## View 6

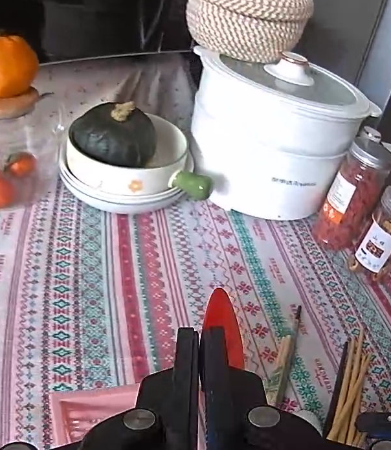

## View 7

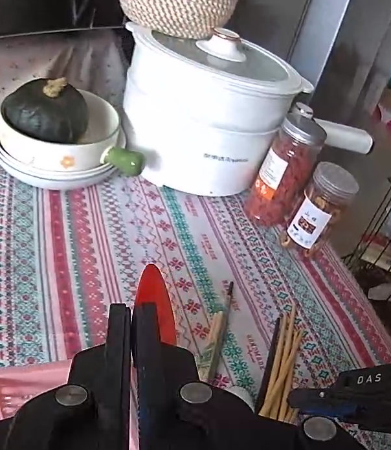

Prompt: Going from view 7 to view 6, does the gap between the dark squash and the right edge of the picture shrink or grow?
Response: shrink

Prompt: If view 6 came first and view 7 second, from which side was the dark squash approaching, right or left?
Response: right

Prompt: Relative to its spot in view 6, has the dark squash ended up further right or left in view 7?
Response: left

